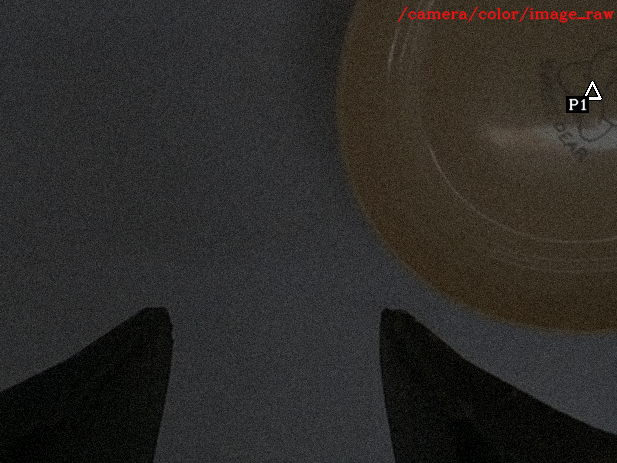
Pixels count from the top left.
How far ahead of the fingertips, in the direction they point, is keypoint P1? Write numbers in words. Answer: eleven centimetres
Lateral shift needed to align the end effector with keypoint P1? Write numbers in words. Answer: right eleven centimetres
